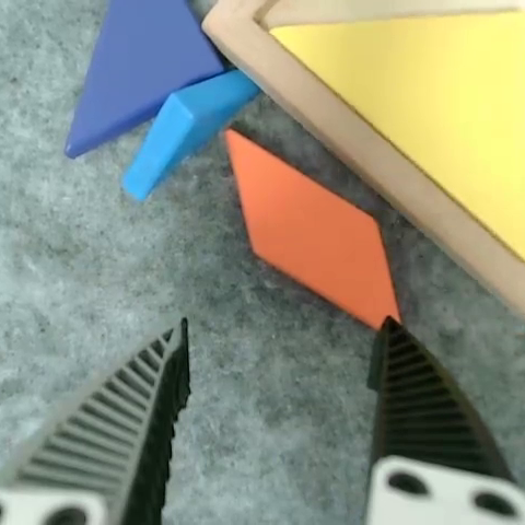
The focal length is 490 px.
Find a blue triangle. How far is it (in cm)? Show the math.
Position in the image: (152, 51)
Opposite edges: (100, 33), (149, 118)
Span in the image = √((149 − 100)² + (118 − 33)²) = 98 px
Real span ≈ 2.5 cm
Distance from the camera = focal length × real span ÷ span in the image = 490 × 2.5 ÷ 98 = 12.5 cm
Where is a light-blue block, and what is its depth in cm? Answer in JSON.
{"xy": [198, 109], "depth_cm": 11.9}
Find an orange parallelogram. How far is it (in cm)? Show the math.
Position in the image: (305, 230)
Opposite edges: (282, 272), (332, 193)
Span in the image = √((332 − 282)² + (272 − 193)²) = 93 px
Real span ≈ 2.5 cm
Distance from the camera = focal length × real span ÷ span in the image = 490 × 2.5 ÷ 93 = 13.2 cm
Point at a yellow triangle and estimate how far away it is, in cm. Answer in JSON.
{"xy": [441, 82], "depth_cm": 13.1}
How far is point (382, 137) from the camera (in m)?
0.130
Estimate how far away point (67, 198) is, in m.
0.146
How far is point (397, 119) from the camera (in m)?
0.130
